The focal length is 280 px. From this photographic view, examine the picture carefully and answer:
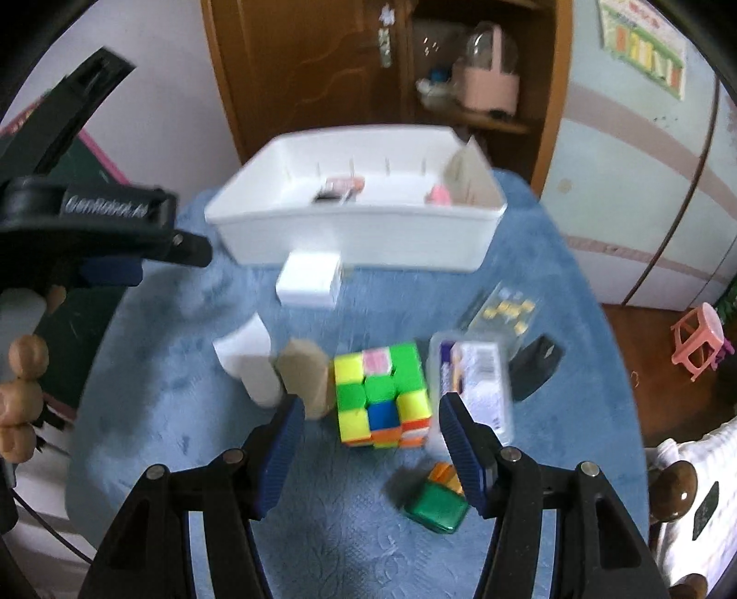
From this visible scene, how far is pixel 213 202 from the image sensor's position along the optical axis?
267 millimetres

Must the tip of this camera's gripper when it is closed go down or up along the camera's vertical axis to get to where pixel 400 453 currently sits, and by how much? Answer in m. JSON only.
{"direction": "down", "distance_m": 0.059}

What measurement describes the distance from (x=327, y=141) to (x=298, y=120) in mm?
1017

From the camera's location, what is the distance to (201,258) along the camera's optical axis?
0.467 ft

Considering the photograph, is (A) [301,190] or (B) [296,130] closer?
(A) [301,190]

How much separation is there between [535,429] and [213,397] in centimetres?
28.1

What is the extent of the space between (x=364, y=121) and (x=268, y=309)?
123.5 cm

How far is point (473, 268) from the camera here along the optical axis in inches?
11.21

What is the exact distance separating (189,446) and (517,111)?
3.473ft

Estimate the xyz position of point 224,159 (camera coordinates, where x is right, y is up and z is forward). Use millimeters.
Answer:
(-733, 819, 1089)

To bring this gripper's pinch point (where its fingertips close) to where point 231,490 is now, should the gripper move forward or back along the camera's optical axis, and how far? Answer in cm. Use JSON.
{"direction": "back", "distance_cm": 7.1}

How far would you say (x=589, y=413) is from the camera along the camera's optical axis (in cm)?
19.0

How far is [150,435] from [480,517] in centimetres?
30.4

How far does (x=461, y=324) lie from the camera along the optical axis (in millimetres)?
256

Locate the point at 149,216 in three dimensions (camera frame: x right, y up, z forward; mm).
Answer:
(-93, 45, 85)

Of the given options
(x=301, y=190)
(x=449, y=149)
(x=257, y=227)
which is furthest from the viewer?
(x=301, y=190)

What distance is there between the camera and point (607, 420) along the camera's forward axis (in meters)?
0.18

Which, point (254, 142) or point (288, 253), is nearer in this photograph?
point (288, 253)

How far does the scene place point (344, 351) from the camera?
24.9cm

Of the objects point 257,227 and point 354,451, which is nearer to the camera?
point 354,451

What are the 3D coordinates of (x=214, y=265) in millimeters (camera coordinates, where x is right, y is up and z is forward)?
(-212, 80, 334)

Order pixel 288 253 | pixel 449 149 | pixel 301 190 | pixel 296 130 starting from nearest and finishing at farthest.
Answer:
pixel 288 253, pixel 449 149, pixel 301 190, pixel 296 130

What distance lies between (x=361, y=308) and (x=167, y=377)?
221 mm

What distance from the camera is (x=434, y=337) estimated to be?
0.22 meters

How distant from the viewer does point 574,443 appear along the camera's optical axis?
0.18 metres

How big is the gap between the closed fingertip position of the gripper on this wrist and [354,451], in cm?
9.1

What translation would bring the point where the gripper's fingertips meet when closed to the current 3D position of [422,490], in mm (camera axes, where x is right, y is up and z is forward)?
(29, -65, 21)
